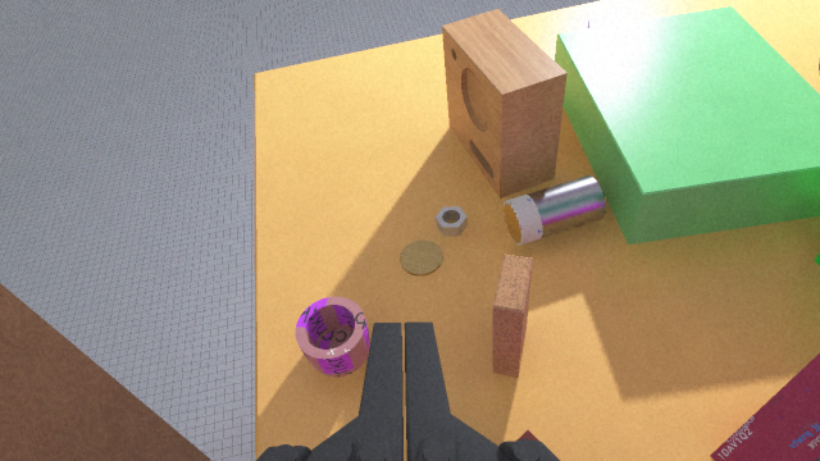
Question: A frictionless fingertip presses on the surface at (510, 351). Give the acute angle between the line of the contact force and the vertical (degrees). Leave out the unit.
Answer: 90

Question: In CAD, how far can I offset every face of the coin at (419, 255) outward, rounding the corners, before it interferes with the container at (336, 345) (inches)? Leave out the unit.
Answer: 1.6

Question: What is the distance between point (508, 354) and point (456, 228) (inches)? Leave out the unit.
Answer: 3.6

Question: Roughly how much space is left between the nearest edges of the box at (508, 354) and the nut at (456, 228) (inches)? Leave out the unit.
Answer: 2.5

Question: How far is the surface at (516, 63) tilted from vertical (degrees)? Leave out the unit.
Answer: 90

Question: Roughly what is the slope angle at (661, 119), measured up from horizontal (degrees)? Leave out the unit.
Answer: 0

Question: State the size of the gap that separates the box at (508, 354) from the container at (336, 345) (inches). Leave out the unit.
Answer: 2.4

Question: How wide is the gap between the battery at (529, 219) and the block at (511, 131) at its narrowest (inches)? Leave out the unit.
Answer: 0.7

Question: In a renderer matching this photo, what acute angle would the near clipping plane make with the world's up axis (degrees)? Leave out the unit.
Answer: 49

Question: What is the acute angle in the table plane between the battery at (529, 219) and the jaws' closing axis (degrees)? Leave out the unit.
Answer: 16

